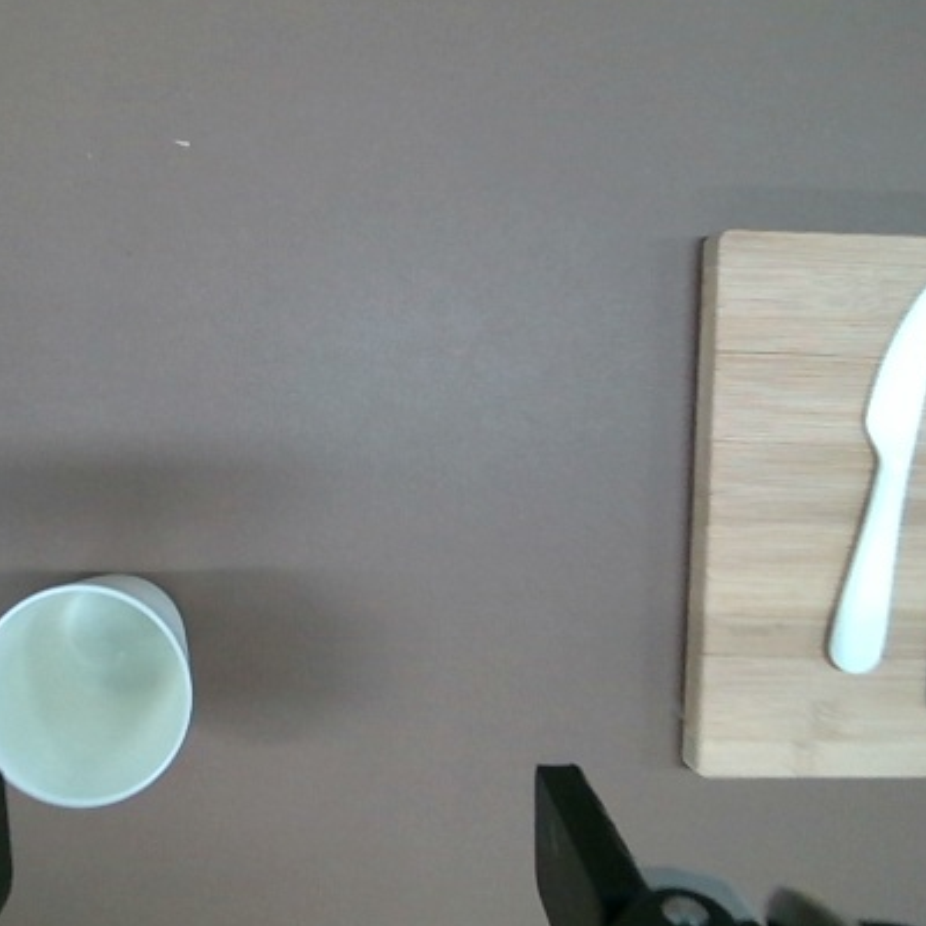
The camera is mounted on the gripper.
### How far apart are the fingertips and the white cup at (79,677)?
The distance separating the white cup at (79,677) from the fingertips is 23.4 centimetres.

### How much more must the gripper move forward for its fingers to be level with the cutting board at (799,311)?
Only counting the approach direction, the cutting board at (799,311) is forward of the fingertip plane by 22.6 centimetres.

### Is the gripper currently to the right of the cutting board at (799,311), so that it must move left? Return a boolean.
false

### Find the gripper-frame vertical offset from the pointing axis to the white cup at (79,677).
For the arm to point straight at the white cup at (79,677), its up/down shift in gripper coordinates is 5.8 centimetres down.

